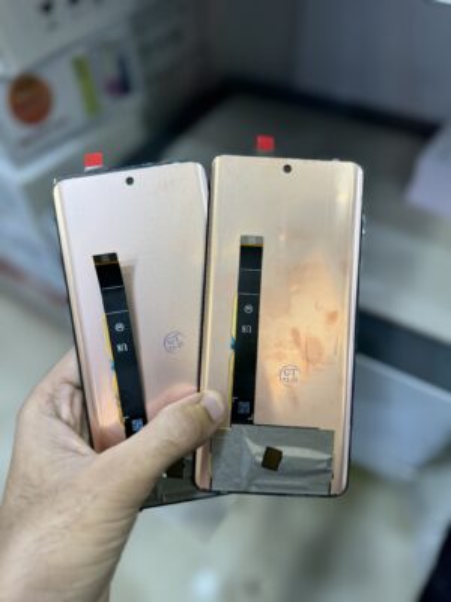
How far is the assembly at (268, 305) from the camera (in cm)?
19.8
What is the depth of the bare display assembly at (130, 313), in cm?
19.9
